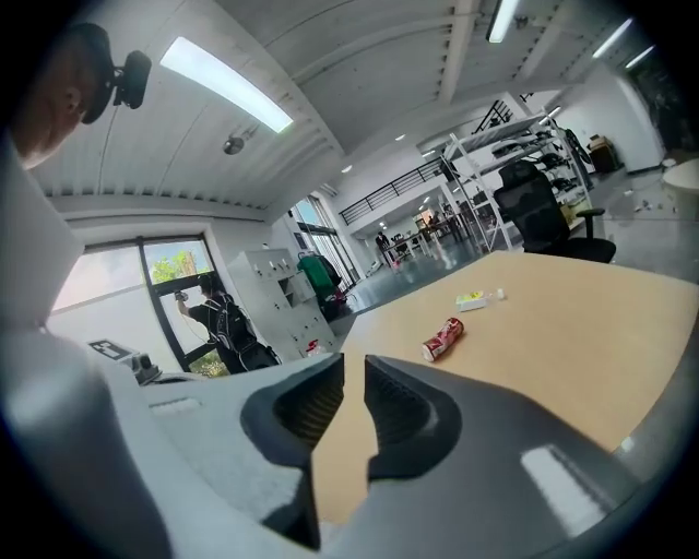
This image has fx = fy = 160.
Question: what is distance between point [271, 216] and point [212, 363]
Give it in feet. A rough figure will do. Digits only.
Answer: 8

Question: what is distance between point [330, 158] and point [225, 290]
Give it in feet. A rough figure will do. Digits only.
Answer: 8

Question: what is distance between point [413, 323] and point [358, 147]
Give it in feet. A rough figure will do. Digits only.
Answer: 9

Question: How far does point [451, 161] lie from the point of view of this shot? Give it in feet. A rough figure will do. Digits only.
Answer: 6

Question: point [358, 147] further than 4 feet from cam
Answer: yep

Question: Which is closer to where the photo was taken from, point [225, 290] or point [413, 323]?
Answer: point [413, 323]

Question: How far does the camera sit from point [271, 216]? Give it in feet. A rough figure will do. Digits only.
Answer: 9

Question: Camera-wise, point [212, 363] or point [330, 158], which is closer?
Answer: point [212, 363]

